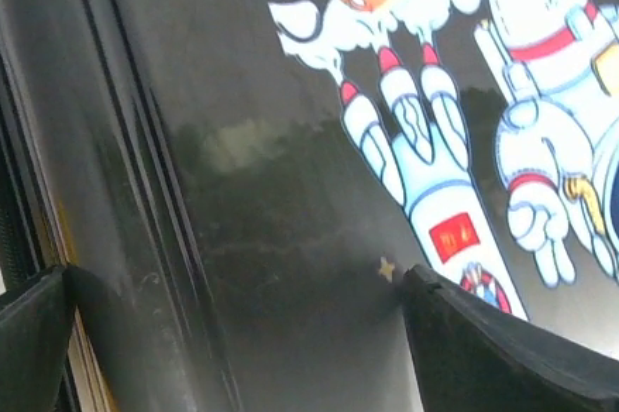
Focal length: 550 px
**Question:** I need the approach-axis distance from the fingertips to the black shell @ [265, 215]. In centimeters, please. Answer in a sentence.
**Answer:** Moving straight along its axis, the tool tip reaches the level of the black shell @ [265, 215] after 0.5 cm.

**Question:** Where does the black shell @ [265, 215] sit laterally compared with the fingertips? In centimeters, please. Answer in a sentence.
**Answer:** In the left-right direction, the black shell @ [265, 215] is displaced from the claw by 0.6 cm to the right.

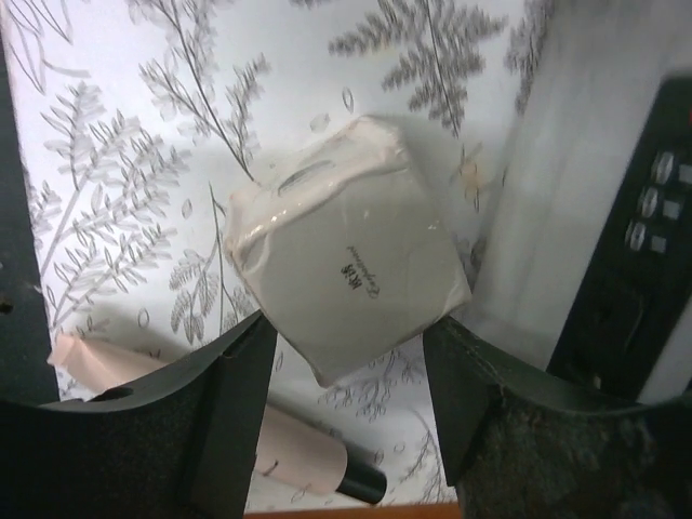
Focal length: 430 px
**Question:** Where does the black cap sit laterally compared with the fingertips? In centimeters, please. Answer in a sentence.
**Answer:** In the left-right direction, the black cap is displaced from the claw by 0.7 cm to the right.

